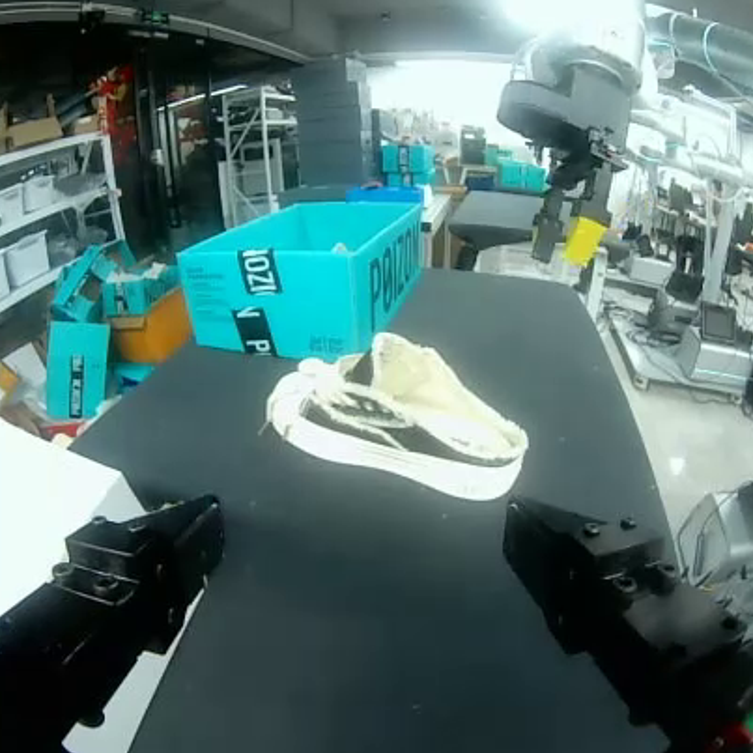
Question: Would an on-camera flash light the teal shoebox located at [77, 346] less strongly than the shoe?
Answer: yes

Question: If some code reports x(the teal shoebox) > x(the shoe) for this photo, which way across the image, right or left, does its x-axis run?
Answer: left

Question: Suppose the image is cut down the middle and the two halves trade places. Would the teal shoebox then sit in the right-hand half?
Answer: yes

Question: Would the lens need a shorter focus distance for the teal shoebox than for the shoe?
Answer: no

